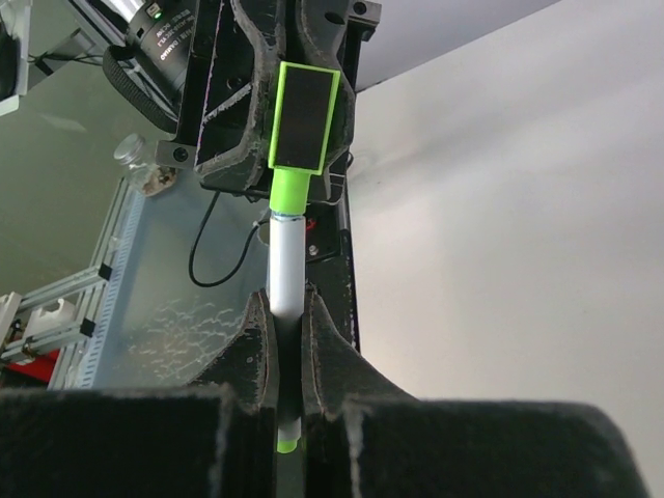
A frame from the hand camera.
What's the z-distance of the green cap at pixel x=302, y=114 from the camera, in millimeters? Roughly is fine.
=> 99
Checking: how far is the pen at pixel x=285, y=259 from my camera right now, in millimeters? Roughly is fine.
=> 110
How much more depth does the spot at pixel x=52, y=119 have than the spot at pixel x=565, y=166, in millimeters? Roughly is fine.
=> 752
